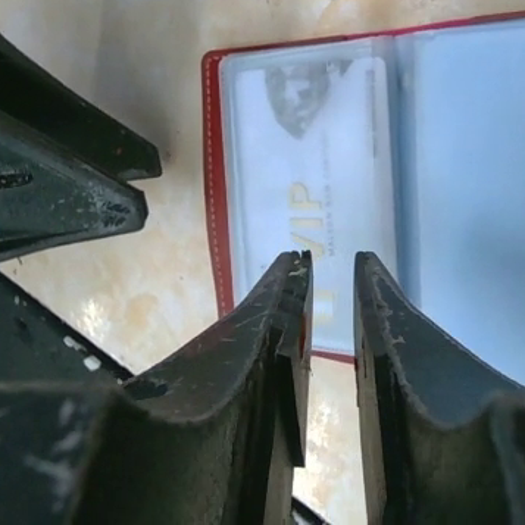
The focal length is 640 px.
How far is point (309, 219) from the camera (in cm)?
19.9
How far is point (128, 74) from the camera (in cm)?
25.7
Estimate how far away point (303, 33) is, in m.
0.207
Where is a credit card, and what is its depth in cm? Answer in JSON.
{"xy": [309, 165], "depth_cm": 19.7}
